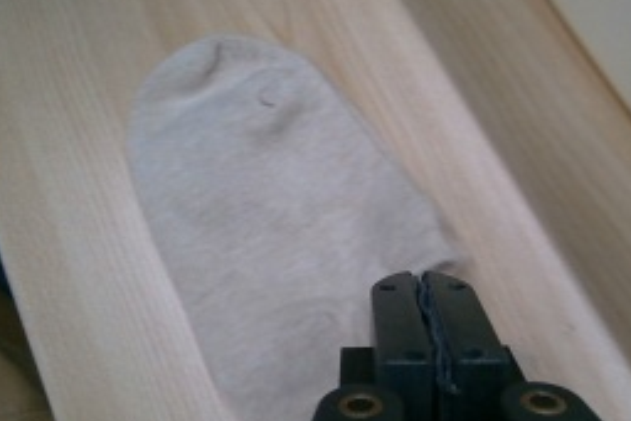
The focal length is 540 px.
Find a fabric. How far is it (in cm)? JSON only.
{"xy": [289, 215], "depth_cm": 18.1}
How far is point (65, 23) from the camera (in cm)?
20.6
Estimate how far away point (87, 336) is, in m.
0.178
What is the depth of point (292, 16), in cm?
19.7
